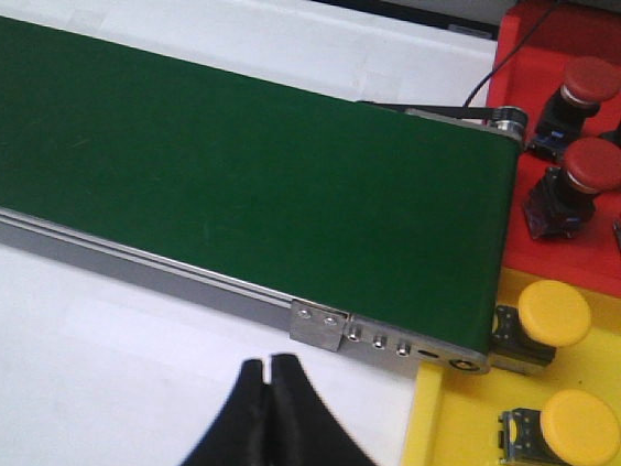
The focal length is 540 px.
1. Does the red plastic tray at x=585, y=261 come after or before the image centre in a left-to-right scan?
after
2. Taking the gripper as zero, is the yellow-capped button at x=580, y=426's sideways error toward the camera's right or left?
right
